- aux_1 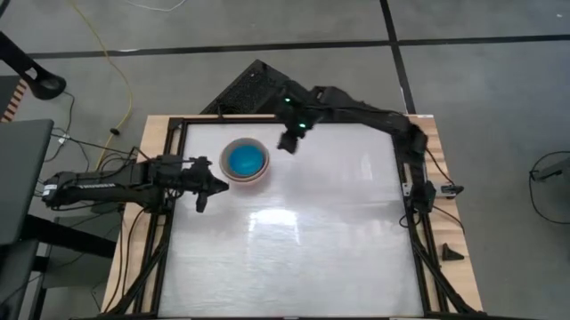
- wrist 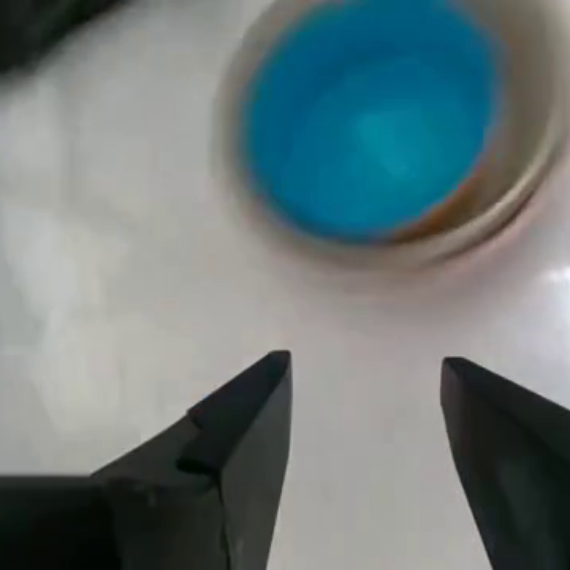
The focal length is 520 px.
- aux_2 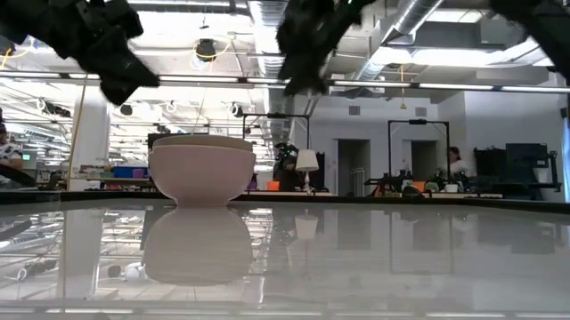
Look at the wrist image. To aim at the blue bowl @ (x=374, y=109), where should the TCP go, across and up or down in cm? Go 2.2 cm to the right and 4.8 cm up.
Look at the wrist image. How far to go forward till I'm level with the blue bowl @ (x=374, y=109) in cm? 21.6 cm more.
